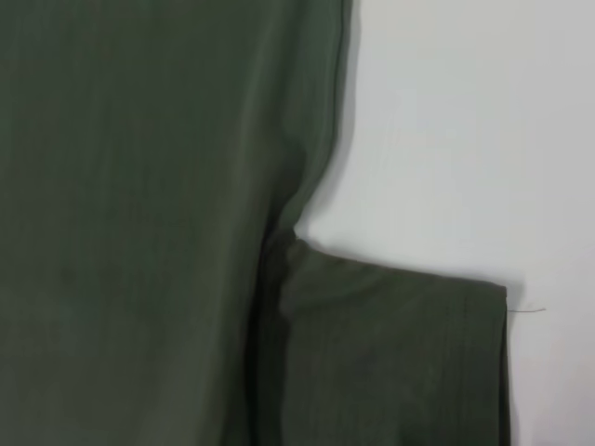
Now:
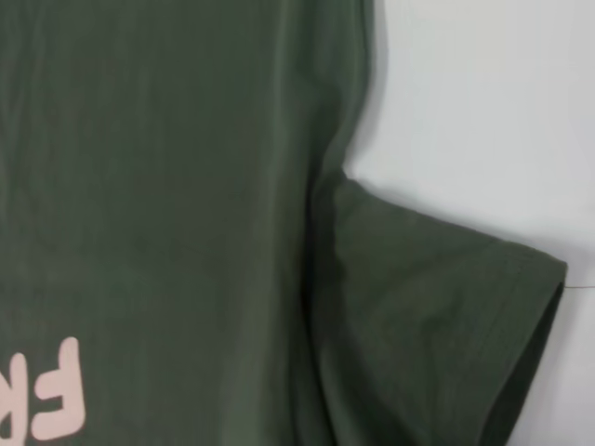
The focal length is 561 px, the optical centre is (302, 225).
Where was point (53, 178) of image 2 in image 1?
out of view
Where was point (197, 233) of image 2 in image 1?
[136, 268]
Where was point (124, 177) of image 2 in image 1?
[63, 196]
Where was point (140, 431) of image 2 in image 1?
out of view
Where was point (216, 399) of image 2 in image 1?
out of view
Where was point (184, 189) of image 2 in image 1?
[129, 220]
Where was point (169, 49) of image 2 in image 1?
[134, 76]
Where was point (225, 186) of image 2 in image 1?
[174, 224]
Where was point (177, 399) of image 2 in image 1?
out of view
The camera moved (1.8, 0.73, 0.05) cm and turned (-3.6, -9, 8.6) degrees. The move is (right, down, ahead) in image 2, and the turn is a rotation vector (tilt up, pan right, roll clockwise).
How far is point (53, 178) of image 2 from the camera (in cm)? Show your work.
Match in image 1: out of view, so can't triangulate
Depth by eye: about 31.9 cm
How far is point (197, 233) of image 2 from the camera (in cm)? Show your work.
Match in image 1: (136, 268)
Lens distortion: small
With the camera's turn undone = (136, 268) rotated by (3.6, 9, -8.6) degrees = (234, 249)
Disparity in x = 234 - 197 = 37 px
Pixels from centre = 234 - 302 = -68 px
Depth = (focal length * move right - pixels from centre * move ahead) / disparity = (561 * 1.8 - (-68) * 0.05) / 37 = (1009.8 - (-3.4)) / 37 = 1013.2 / 37 = 27.4 cm
